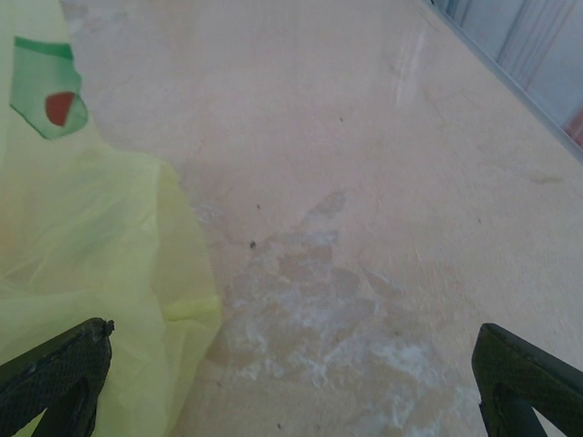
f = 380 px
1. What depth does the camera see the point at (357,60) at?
11.8 inches
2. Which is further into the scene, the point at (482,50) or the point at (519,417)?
the point at (482,50)
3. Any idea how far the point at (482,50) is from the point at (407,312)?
12.7 inches
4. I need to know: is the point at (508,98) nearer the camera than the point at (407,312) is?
no
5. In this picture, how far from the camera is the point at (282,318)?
7.0 inches
